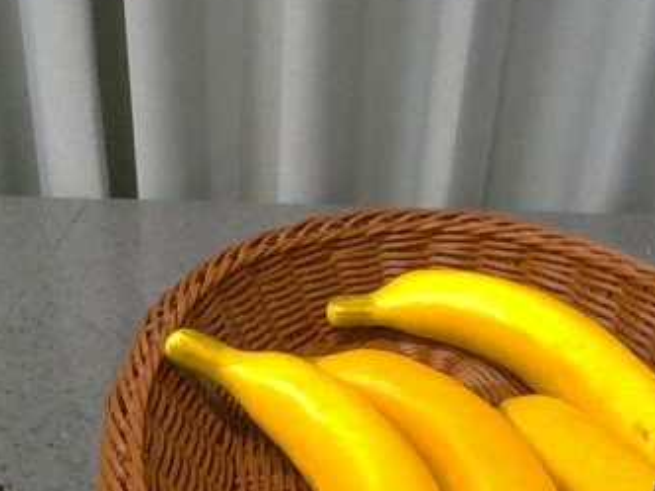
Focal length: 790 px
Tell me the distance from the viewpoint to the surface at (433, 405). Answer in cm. 31.2 centimetres
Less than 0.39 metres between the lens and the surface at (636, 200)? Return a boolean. False
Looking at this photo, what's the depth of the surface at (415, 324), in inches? 16.0 inches
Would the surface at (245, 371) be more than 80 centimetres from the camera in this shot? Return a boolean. False
